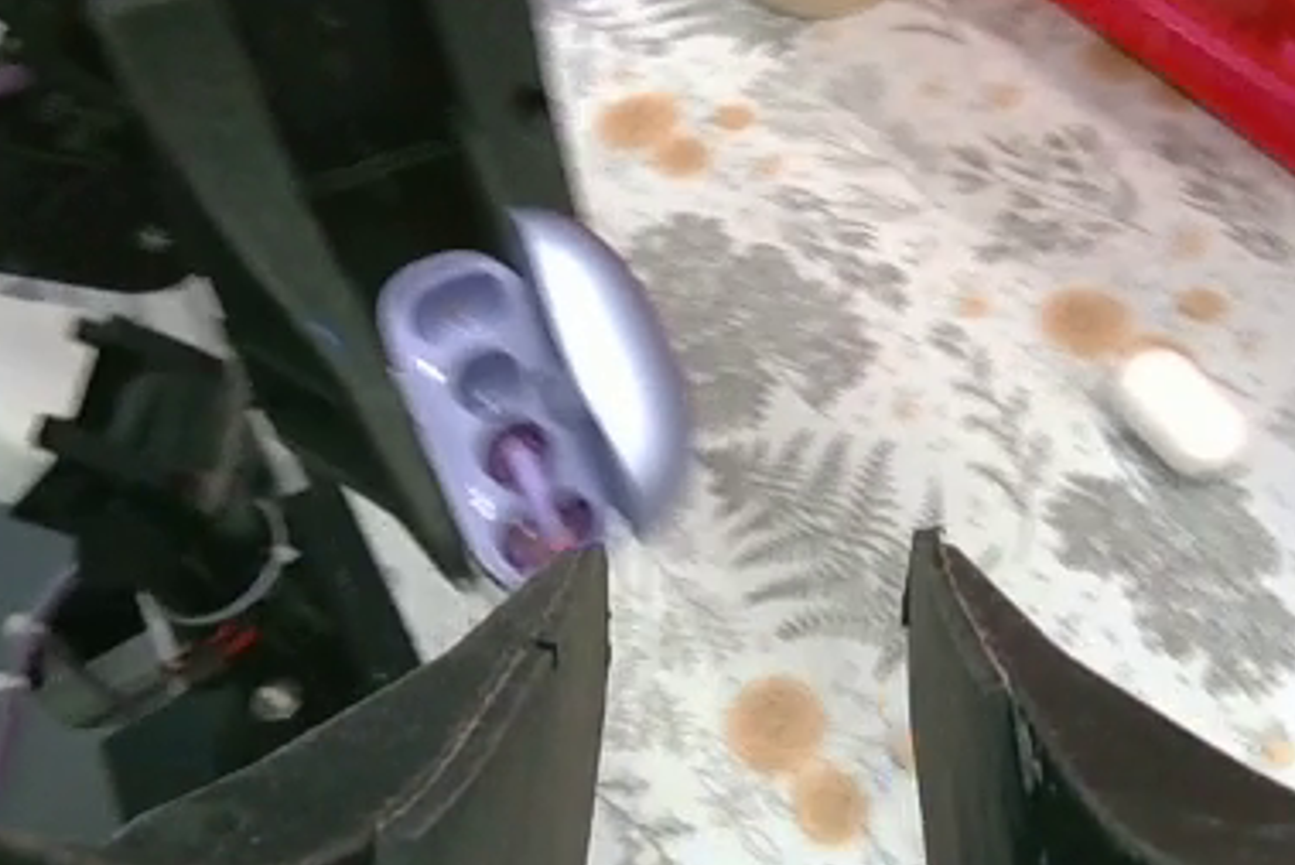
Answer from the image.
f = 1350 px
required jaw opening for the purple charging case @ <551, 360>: 5 centimeters
